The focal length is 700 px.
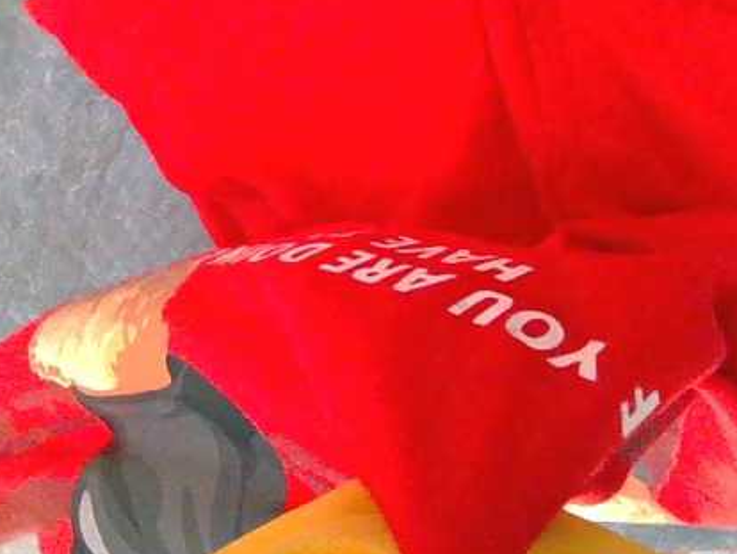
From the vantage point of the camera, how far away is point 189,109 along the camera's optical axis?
9.40 inches

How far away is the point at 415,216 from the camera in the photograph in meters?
0.218

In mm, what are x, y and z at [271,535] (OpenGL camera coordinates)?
(-10, -27, -76)

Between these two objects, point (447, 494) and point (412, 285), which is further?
point (412, 285)

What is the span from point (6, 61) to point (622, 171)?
311 mm

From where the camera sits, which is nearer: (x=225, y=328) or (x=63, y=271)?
(x=225, y=328)

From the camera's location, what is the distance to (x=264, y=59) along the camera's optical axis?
0.719 ft

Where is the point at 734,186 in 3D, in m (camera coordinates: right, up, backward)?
(0.088, 0.022, -0.158)

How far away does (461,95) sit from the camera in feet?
0.628

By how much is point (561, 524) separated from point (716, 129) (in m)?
0.119

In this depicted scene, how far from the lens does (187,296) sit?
0.392 ft

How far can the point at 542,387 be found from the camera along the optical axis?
0.252 feet

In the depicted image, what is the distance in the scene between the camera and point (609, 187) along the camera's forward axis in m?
0.180

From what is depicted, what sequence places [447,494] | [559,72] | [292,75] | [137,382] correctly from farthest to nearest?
[292,75] → [559,72] → [137,382] → [447,494]

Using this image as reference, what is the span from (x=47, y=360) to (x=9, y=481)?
65 millimetres

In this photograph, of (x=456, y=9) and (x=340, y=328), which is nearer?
(x=340, y=328)

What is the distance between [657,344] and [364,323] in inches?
1.52

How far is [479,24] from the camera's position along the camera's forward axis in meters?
0.180

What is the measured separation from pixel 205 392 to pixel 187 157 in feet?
0.489

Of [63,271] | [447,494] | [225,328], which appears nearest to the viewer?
[447,494]

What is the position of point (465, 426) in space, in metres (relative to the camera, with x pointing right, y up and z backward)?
(0.010, -0.016, -0.073)

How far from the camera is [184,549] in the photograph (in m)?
0.127
